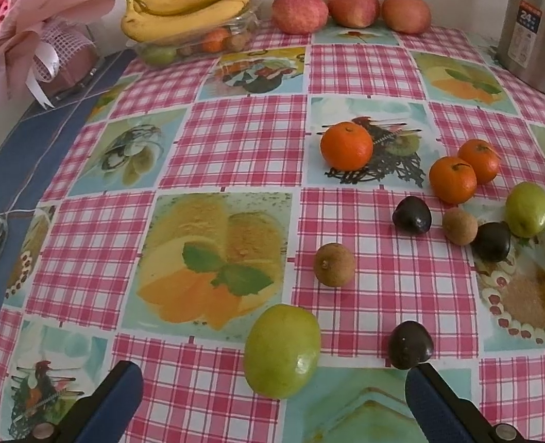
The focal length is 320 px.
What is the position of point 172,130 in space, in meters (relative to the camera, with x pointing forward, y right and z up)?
(0.312, -0.103, 0.098)

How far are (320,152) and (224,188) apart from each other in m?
0.085

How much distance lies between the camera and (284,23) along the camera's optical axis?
1.261 feet

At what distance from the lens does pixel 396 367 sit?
152mm

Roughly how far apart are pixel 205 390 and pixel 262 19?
20.47 inches

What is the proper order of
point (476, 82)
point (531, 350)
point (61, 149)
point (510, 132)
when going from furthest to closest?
point (61, 149) → point (476, 82) → point (510, 132) → point (531, 350)

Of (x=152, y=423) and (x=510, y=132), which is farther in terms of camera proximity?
(x=510, y=132)

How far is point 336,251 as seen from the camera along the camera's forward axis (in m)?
0.183

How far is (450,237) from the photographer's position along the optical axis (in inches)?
7.51

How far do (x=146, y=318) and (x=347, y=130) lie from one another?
0.199 meters

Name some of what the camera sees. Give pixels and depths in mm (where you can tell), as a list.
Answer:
- dark fruit (409, 344): 149 mm
- pink bouquet (14, 16)
- brown longan (334, 265): 179 mm
- green fruit (283, 351): 144 mm

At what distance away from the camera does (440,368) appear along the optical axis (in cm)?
15.5

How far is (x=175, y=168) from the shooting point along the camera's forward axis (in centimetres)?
27.8

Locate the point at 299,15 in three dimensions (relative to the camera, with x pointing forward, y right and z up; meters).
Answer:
(0.369, 0.036, 0.288)

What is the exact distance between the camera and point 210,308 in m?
0.199

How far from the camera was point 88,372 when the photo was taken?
182 millimetres

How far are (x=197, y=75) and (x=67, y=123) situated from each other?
21.2cm

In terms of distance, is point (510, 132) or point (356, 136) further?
point (510, 132)
